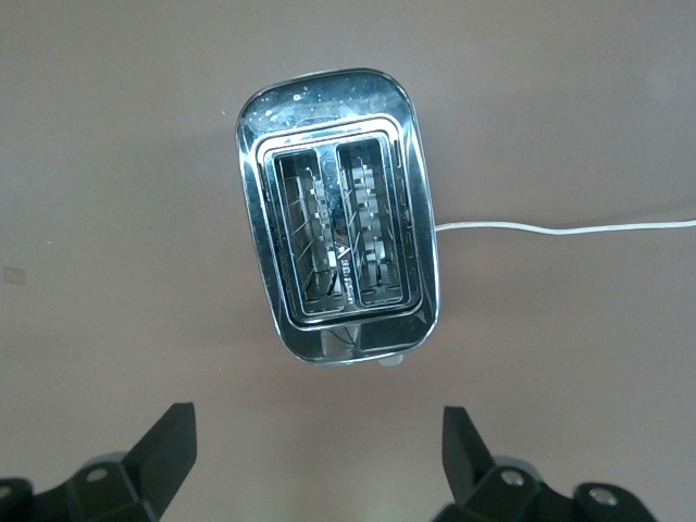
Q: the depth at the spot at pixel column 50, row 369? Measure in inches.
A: 23.4
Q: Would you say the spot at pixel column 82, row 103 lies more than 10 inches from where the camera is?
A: yes
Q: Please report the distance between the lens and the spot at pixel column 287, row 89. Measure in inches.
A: 13.2
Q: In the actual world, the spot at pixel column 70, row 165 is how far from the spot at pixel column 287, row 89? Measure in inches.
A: 14.4
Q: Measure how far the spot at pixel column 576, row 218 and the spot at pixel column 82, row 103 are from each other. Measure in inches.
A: 24.9
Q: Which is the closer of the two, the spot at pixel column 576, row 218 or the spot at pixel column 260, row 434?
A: spot at pixel column 576, row 218
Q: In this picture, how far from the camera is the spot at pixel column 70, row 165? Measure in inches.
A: 21.0
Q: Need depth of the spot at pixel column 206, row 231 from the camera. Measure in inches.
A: 21.5
